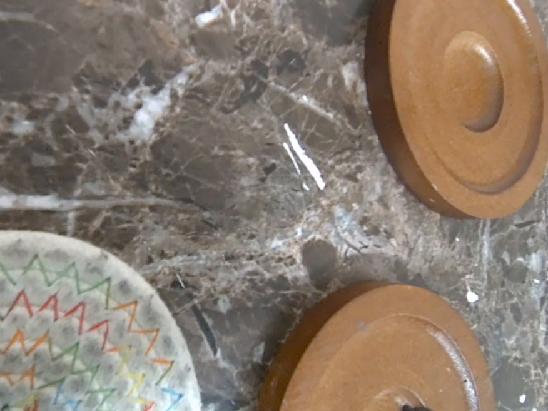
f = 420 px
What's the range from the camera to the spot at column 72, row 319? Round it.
Approximately 0.10 m.
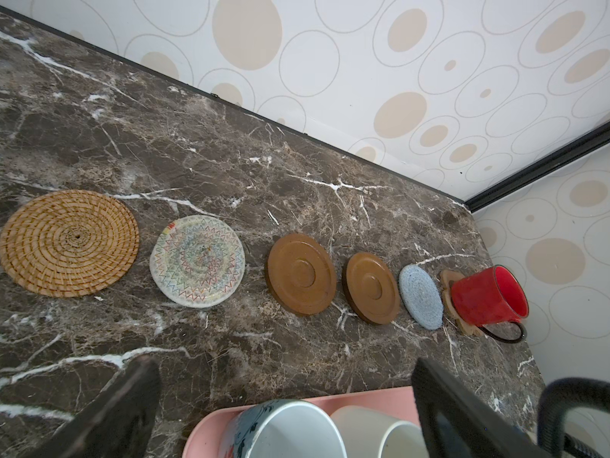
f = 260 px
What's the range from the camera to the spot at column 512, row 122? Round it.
Approximately 0.59 m.
